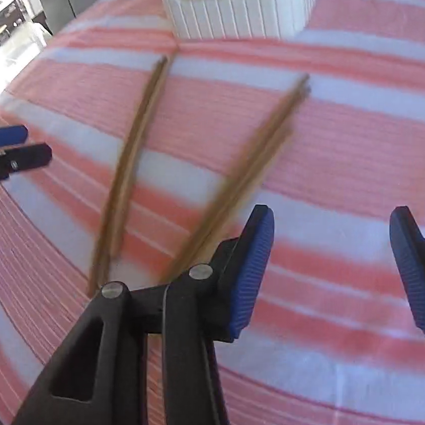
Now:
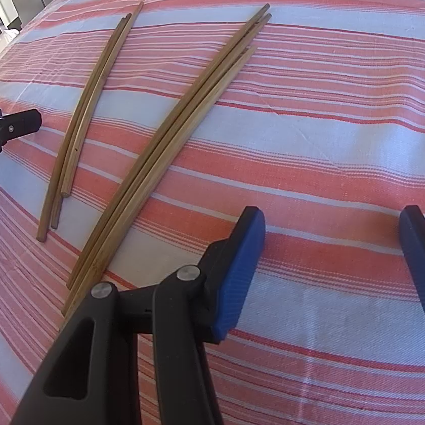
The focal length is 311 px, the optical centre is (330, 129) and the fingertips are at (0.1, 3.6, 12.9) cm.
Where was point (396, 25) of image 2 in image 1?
out of view
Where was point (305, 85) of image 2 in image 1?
[344, 174]
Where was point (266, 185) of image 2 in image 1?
[309, 276]
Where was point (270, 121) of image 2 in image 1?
[311, 212]
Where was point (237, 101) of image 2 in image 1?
[280, 187]
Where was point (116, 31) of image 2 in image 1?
[152, 77]
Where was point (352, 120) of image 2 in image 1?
[384, 218]
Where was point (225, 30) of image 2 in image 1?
[265, 98]
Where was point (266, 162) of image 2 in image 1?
[309, 255]
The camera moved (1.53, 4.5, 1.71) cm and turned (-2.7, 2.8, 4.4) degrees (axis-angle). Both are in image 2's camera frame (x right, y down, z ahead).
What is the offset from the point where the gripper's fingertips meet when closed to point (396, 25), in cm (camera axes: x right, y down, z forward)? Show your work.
In image 1: out of view, so can't triangulate
Depth ≈ 21.0 cm
Right of the camera ≈ 4.7 cm
Down from the camera ≈ -7.5 cm
From the fingertips = (right, down, depth) - fingertips = (4.7, -7.5, 21.0) - (0.1, 3.6, 12.9) = (4.6, -11.1, 8.1) cm
If I closed now, would that point be between the fingertips? no
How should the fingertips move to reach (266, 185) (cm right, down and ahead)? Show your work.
In image 1: (309, 276)
Lens distortion: too large to triangulate
Depth ≈ 13.4 cm
Right of the camera = (x - centre x) · depth / focal length = (266 - 330) · 13.4 / 311 = -2.8 cm
Down from the camera = (y - centre y) · depth / focal length = (185 - 129) · 13.4 / 311 = 2.4 cm
From the fingertips = (right, down, depth) - fingertips = (-2.8, 2.4, 13.4) - (0.1, 3.6, 12.9) = (-2.9, -1.2, 0.5) cm
If I closed now, would that point be between the fingertips? maybe
